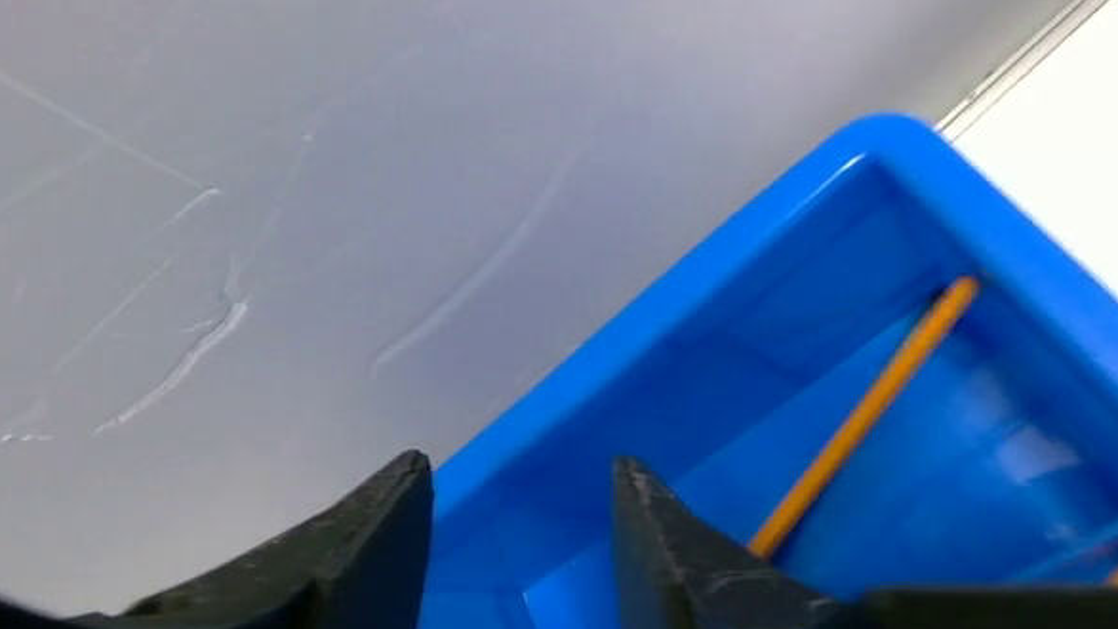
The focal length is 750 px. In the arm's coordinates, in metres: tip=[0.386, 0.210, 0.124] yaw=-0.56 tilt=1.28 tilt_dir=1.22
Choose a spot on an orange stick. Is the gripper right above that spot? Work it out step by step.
Orange stick: pixel (951, 304)
Where the gripper would land: (731, 534)
Gap right in the picture ≈ 0.074 m
Gap up in the picture ≈ 0.053 m
Picture right, in the arm's axes = (cos(yaw), sin(yaw)) = (cos(-0.56), sin(-0.56)) = (0.847, -0.531)
Picture up, in the arm's axes = (-sin(yaw), cos(yaw)) = (0.531, 0.847)
Move = gap right * picture right + gap up * picture up = 0.074 * (0.847, -0.531) + 0.053 * (0.531, 0.847) = (0.091, 0.006) m
Target = tip + move = (0.386, 0.210) + (0.091, 0.006) = (0.477, 0.216) m
Distance to move = sqrt(0.091^2 + 0.006^2) = 0.091 m
Lined up (within 0.02 m)? 0.091 >= 0.02, so no
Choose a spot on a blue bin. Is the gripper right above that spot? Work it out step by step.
Blue bin: pixel (1019, 464)
Where the gripper would land: (731, 534)
Gap right in the picture ≈ 0.082 m
Gap up in the picture ≈ 0.012 m
Picture right, in the arm's axes = (cos(yaw), sin(yaw)) = (cos(-0.56), sin(-0.56)) = (0.847, -0.531)
Picture up, in the arm's axes = (-sin(yaw), cos(yaw)) = (0.531, 0.847)
Move = gap right * picture right + gap up * picture up = 0.082 * (0.847, -0.531) + 0.012 * (0.531, 0.847) = (0.076, -0.033) m
Target = tip + move = (0.386, 0.210) + (0.076, -0.033) = (0.462, 0.177) m
Distance to move = sqrt(0.076^2 + (-0.033)^2) = 0.083 m
Lined up (within 0.02 m)? 0.083 >= 0.02, so no
